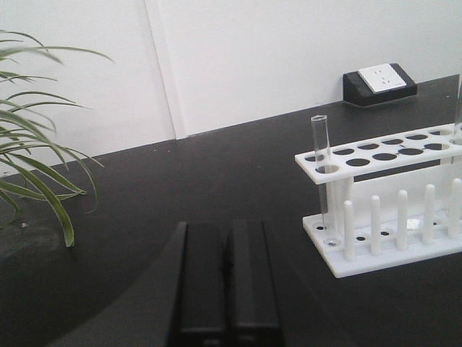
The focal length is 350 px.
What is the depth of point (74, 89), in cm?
77.6
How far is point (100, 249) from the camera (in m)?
0.468
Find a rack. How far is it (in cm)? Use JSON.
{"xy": [390, 210], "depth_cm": 39.1}
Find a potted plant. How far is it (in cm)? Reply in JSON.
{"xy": [36, 166], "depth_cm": 53.4}
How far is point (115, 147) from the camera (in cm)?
84.0
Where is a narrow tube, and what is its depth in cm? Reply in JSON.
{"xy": [321, 139], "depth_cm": 35.6}
